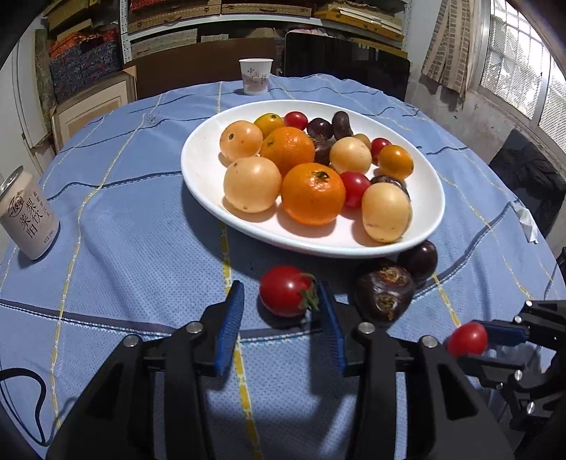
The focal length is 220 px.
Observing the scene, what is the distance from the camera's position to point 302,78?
538mm

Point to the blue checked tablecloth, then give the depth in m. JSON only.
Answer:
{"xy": [134, 247], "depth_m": 0.142}

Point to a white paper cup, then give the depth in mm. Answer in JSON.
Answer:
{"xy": [255, 76], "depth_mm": 367}

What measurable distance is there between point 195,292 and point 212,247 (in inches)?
1.44

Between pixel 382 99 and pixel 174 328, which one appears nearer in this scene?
pixel 174 328

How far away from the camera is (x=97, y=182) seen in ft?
0.64

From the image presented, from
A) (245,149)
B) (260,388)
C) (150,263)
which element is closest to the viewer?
(260,388)

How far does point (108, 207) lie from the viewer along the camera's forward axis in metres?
0.17

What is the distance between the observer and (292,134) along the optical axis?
158 millimetres

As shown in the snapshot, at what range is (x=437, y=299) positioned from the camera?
13.0 centimetres

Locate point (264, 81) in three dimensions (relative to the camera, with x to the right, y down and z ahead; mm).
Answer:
(-32, -326, 385)

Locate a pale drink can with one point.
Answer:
[26,216]

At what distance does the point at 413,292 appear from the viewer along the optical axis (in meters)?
0.11

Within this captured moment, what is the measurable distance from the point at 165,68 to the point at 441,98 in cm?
181.4

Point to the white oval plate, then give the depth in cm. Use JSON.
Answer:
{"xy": [201, 166], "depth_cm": 17.5}

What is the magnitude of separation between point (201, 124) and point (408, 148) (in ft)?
0.80

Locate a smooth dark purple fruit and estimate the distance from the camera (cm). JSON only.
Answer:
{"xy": [417, 255], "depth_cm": 12.5}

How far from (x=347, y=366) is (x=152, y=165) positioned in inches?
10.42

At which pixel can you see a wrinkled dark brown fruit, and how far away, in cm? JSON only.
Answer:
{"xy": [385, 290], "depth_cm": 11.3}

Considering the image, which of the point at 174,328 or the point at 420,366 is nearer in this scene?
the point at 420,366

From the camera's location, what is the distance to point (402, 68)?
1079mm

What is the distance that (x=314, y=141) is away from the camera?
19.6 cm

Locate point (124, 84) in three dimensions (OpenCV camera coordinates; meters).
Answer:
(-0.850, -0.817, 0.746)
